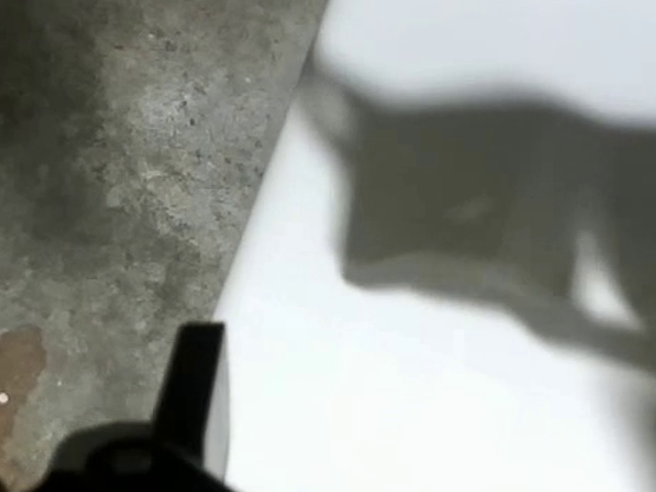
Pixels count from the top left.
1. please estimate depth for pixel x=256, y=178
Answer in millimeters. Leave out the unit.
1065
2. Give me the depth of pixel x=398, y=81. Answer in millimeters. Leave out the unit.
202
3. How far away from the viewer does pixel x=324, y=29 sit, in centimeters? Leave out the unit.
21.2
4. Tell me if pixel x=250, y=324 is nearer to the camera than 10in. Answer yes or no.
yes
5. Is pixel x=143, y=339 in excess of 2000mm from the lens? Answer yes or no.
no
